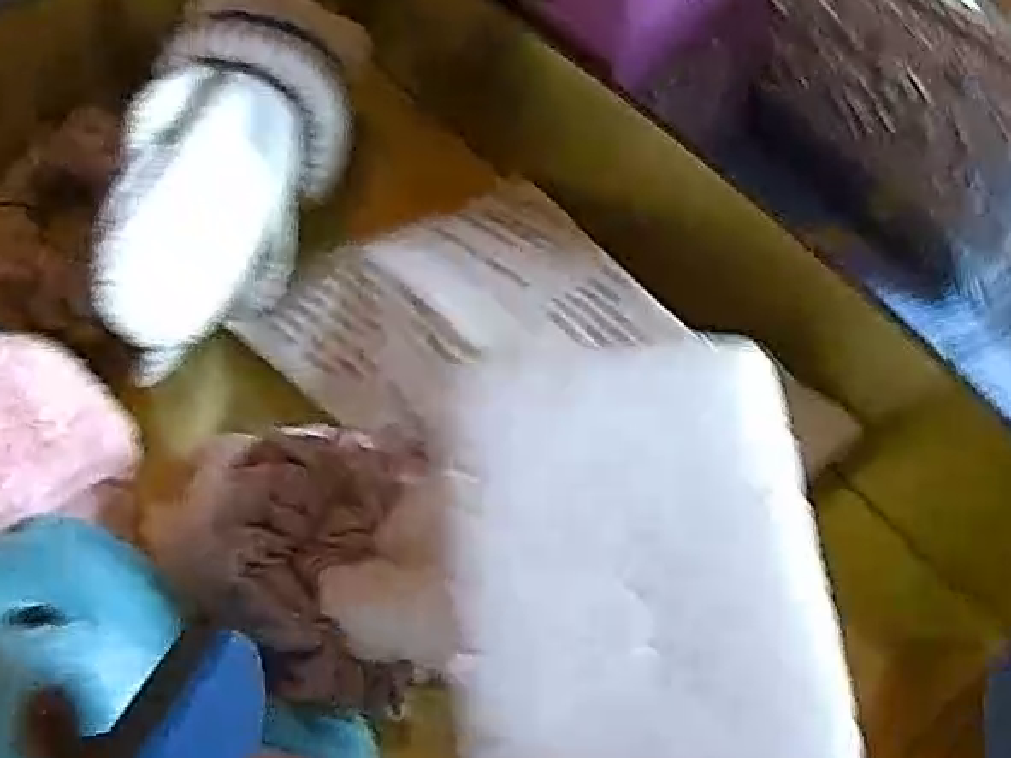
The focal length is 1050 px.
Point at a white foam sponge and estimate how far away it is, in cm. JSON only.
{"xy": [657, 656], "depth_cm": 13.6}
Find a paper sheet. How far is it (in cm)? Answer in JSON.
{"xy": [461, 296], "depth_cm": 21.8}
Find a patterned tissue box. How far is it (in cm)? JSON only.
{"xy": [991, 40], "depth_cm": 23.3}
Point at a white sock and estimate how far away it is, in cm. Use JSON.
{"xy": [212, 177], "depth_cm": 21.9}
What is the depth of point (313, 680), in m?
0.174
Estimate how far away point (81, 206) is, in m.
0.247
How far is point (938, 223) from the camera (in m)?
0.280
